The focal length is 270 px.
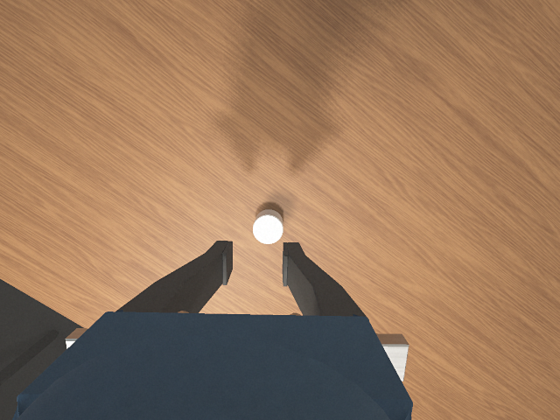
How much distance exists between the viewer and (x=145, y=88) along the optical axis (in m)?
0.28

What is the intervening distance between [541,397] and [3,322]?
2040mm

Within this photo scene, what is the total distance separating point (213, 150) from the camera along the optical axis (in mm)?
290

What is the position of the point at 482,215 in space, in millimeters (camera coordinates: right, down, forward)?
(226, 6, 306)

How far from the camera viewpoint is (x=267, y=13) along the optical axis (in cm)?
26.2

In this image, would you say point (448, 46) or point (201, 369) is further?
point (448, 46)

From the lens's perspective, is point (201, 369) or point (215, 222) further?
point (215, 222)

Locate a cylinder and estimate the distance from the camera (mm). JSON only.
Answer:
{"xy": [268, 227], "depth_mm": 280}

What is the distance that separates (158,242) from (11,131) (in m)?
0.19

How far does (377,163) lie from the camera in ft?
0.96

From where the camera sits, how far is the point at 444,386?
356 millimetres

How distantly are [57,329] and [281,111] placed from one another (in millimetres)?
1732

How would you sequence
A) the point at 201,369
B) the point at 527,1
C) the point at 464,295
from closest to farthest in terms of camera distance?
the point at 201,369 < the point at 527,1 < the point at 464,295

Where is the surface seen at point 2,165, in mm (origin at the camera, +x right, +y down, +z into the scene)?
(-298, -47, 294)

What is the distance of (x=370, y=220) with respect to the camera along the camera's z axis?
1.007 feet

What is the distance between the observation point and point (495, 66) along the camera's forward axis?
0.893 feet

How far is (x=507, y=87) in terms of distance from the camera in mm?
276

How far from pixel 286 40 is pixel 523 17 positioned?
0.749ft
